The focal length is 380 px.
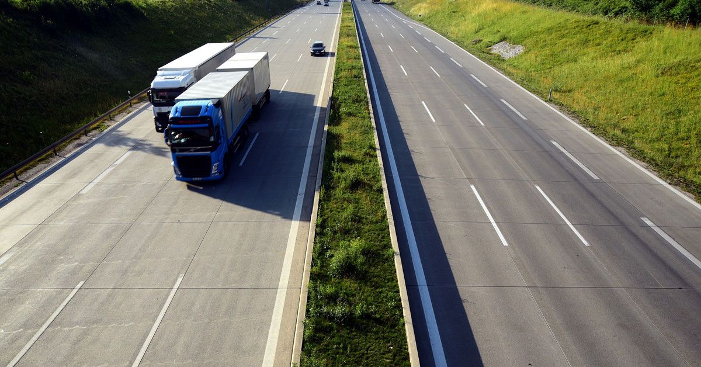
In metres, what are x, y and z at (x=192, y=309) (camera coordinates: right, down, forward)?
(-4.22, 3.36, 10.16)

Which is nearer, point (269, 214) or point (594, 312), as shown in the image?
point (594, 312)

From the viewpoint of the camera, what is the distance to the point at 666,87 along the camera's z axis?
24.2 metres

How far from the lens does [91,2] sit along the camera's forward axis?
121 feet

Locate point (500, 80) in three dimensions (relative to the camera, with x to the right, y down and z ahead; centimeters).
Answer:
(1273, -873, 3225)

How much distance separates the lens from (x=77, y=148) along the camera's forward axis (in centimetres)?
1997

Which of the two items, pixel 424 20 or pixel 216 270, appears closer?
pixel 216 270

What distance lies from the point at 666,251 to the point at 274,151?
53.4 feet

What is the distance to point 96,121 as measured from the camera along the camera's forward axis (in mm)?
22891

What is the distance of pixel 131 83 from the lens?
3070 centimetres

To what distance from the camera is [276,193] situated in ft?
52.0

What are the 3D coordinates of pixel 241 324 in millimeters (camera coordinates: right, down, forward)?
(-2777, 3581, 9711)

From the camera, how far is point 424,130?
2170 centimetres

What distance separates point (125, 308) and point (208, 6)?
59.4 meters

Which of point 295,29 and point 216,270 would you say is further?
point 295,29

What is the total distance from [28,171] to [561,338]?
22.1 meters

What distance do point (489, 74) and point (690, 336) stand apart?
2842cm

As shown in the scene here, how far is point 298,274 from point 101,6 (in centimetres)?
4001

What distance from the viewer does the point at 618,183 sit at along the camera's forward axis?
16.5 metres

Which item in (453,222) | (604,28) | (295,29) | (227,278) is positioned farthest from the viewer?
(295,29)

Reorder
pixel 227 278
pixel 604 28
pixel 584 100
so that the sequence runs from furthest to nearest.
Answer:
pixel 604 28 > pixel 584 100 > pixel 227 278

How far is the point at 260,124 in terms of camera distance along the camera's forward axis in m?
23.1

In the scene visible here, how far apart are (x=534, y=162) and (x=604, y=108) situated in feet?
35.5
